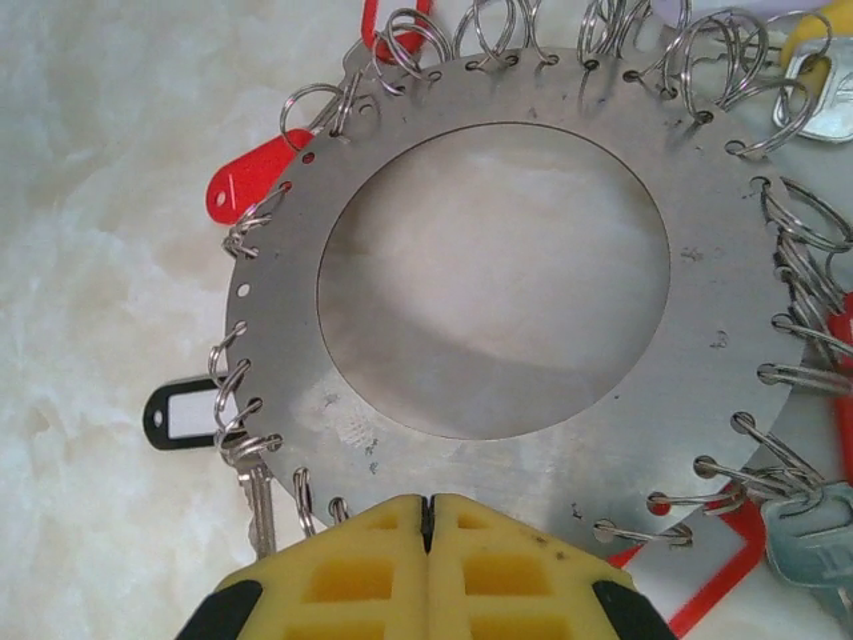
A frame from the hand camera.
Query: Please indicate whether the robot's gripper is to the left or right of the red tag seen at 247,179 in the image.
Result: Right
Query: For the gripper to back away from the red tag seen at 247,179, is the correct image-space direction up or down?
Result: Down
Query: In the camera image, which side of the silver key seen at 253,474 is the hand on: right or left?
Result: Right
Query: Which direction in the image, down or up, should the red tag seen at 247,179 be moved toward the silver key seen at 253,474?
Result: Down
